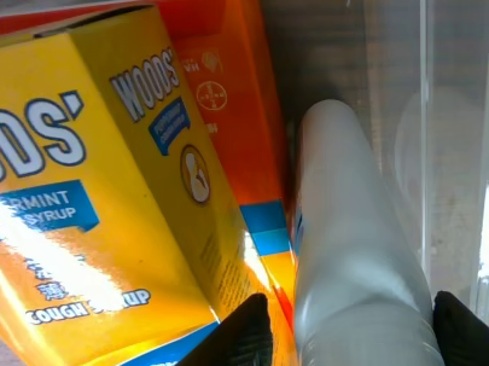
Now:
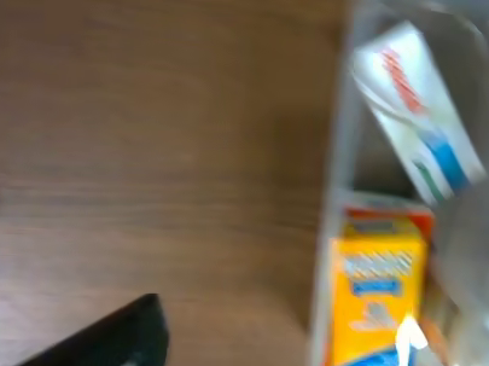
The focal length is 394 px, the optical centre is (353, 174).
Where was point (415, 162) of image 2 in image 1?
out of view
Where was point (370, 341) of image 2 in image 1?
[103, 342]
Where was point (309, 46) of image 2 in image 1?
out of view
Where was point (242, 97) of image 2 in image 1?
out of view
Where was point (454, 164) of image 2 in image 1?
out of view
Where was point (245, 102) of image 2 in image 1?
out of view
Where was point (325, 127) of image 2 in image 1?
out of view
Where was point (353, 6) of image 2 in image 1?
out of view
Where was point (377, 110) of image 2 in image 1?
out of view
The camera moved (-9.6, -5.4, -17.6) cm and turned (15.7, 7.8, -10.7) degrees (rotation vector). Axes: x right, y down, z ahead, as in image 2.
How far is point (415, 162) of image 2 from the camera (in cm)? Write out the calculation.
Same point in image 1: out of view, so can't triangulate
Depth by eye ≈ 28.9 cm
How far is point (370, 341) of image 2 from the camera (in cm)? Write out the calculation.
Same point in image 1: (103, 342)
Lens distortion: small
With the camera's turn undone = (103, 342) rotated by (-15.7, -7.8, 10.7) degrees = (-83, 447)
Disparity in x = -83 - 370 = -453 px
Pixels from centre = -83 - 353 = -436 px
Depth = (focal length * move right - pixels from centre * move ahead) / disparity = (394 * (-9.6) - (-436) * (-17.6)) / (-453) = (-3782.4 - 7673.6) / (-453) = -11456 / (-453) = 25.3 cm
